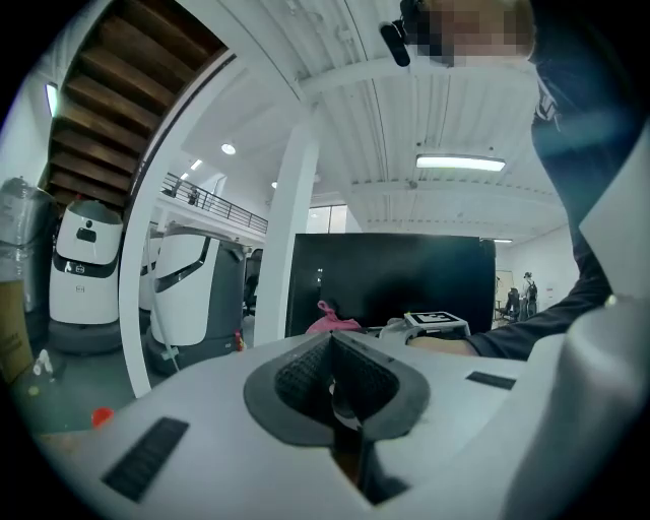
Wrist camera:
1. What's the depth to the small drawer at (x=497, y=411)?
I don't see the small drawer anywhere in the frame.
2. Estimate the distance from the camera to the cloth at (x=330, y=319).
26.7 centimeters from the camera.
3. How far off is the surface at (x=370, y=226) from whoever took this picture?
Approximately 461.1 centimeters.
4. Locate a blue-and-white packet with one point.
There isn't a blue-and-white packet in this view.
